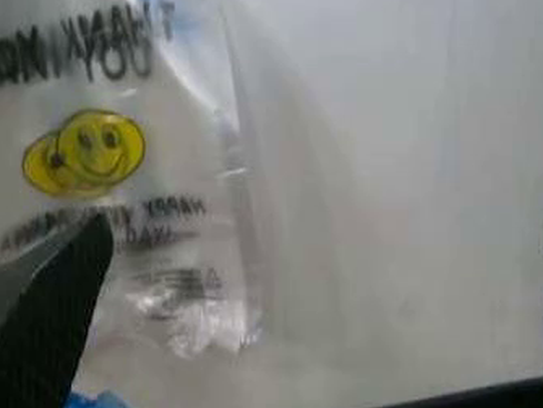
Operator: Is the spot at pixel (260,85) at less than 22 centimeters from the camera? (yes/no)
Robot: no
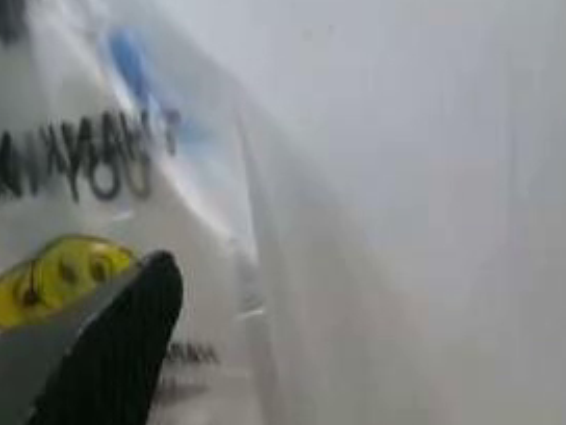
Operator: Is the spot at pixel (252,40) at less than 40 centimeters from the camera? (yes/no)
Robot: no
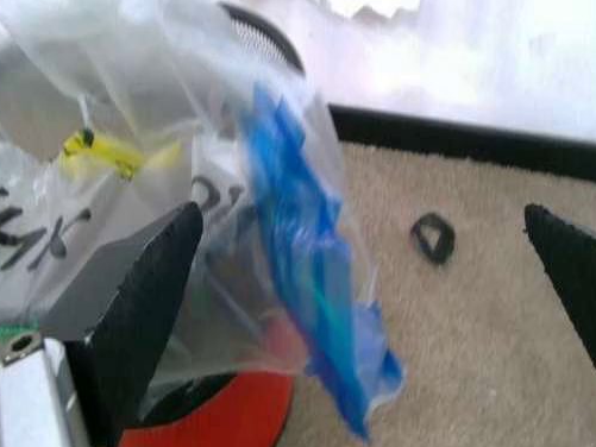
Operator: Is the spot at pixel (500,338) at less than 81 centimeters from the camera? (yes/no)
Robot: yes
